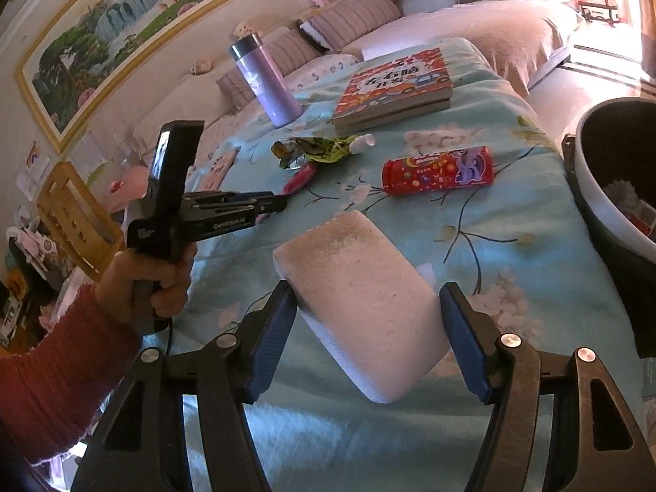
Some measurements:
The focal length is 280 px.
> Judging by the image, how wide do you think the white block at pixel (360, 305) is? Give it in inches.
2.0 inches
> How far into the scene is the white block at pixel (360, 305), counting from the camera? Give it in inches.
4.1 inches
